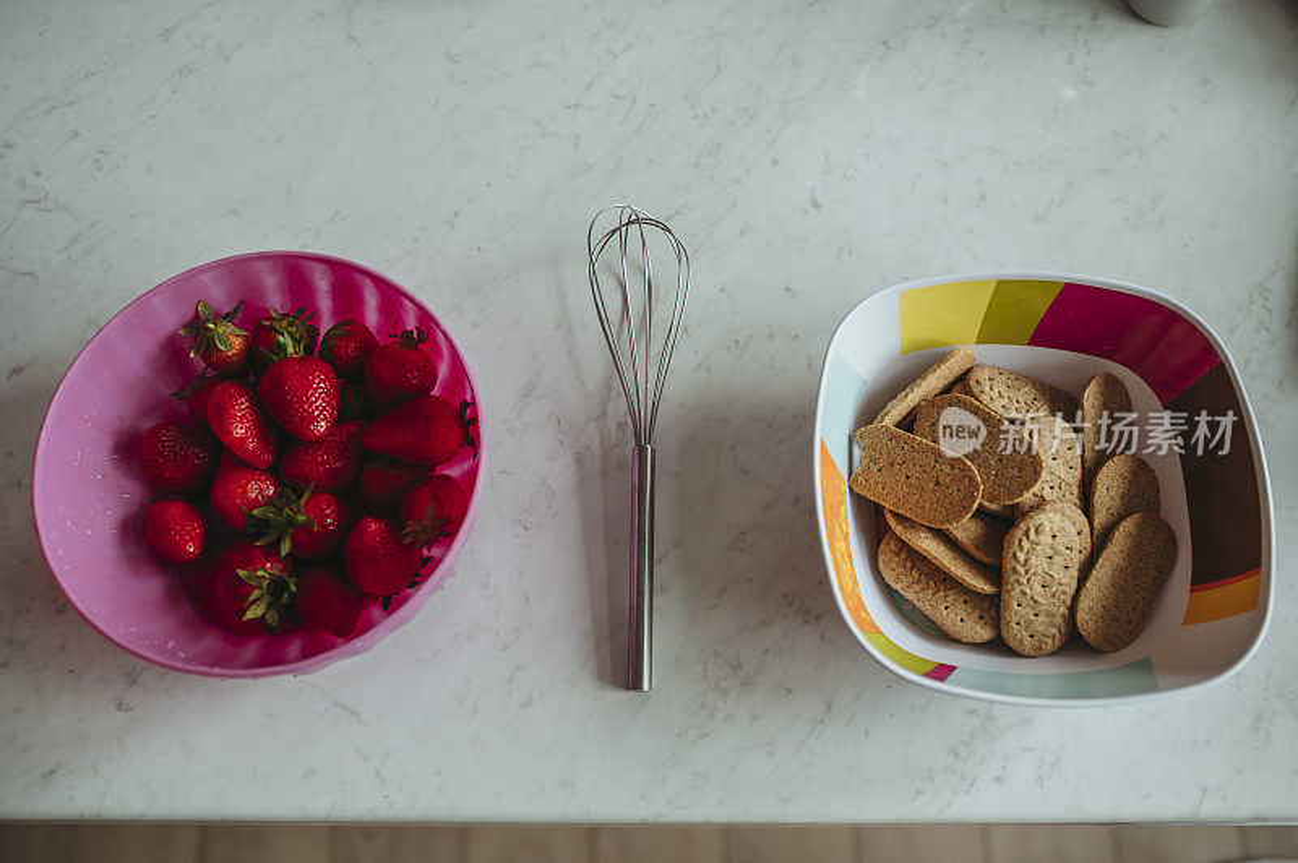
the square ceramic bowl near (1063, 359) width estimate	22.5 centimetres.
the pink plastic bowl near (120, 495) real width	21.5 centimetres.
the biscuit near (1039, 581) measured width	3.5 centimetres.
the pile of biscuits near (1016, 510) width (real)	16.2 centimetres.
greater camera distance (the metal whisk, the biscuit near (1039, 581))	The metal whisk.
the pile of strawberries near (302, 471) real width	16.8 centimetres.
